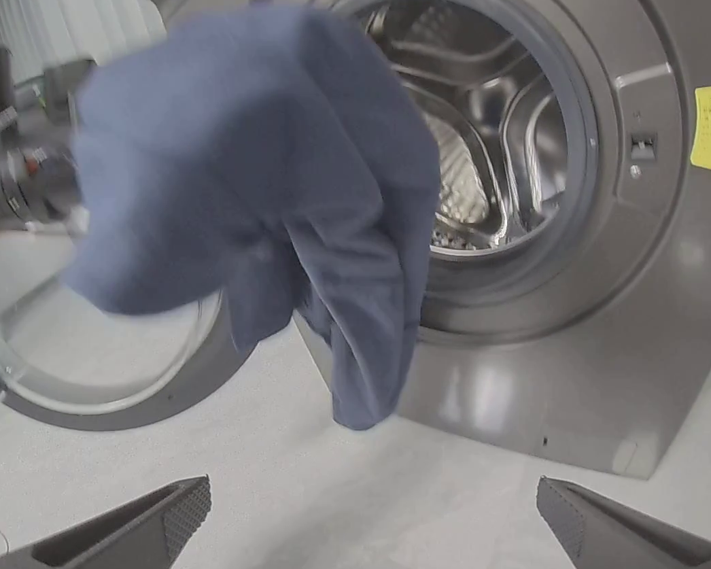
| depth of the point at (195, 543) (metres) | 0.51 |
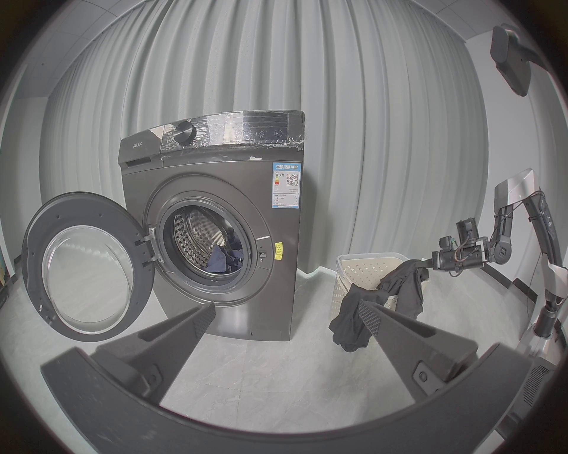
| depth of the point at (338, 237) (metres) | 1.03 |
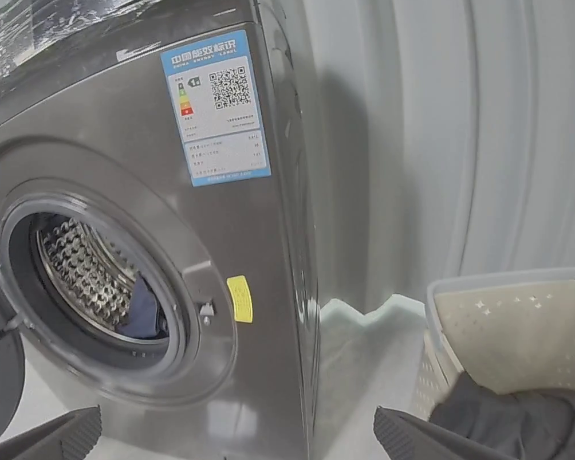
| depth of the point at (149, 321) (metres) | 0.47 |
